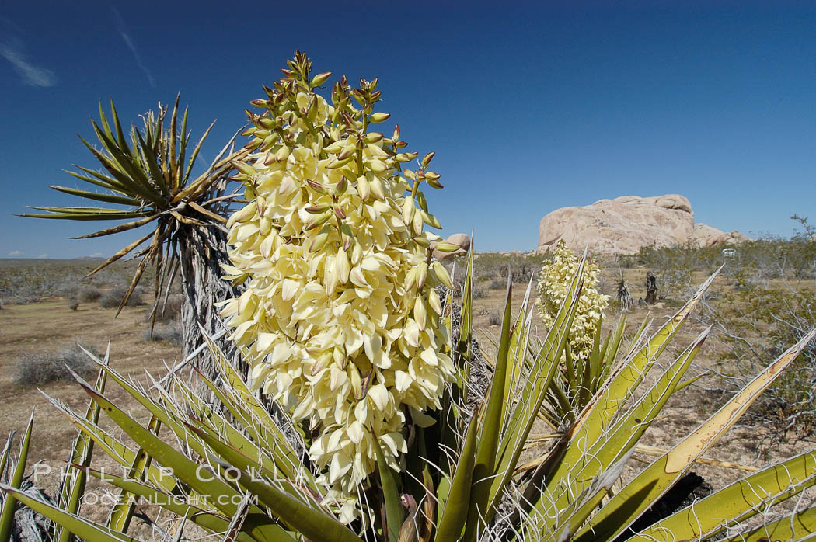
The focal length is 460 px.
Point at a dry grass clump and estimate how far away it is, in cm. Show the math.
Location: (51, 366)
Endpoints: (12, 373), (92, 359)
Size in pixels = sqrt((92 - 12)^2 + (373 - 359)^2) = 81 px
True size: about 75.0 cm
Depth = focal length * true size / size in pixels = 460 * 75.0 / 81 = 425.9 cm
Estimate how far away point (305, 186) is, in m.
1.037
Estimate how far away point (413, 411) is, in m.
1.128
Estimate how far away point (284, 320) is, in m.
1.061
